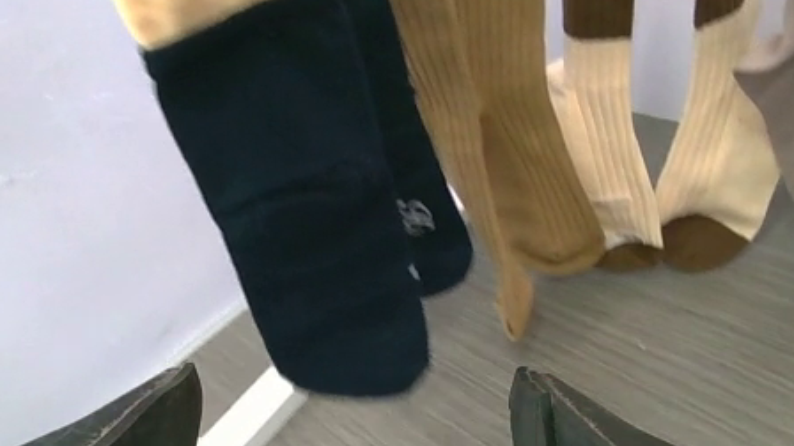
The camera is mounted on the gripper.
does the tool need to go right to center on the beige sock located at [716, 184]
Reply YES or NO.
YES
How far away does the beige sock located at [716, 184] sit from the point where this was shot?
43.5 cm
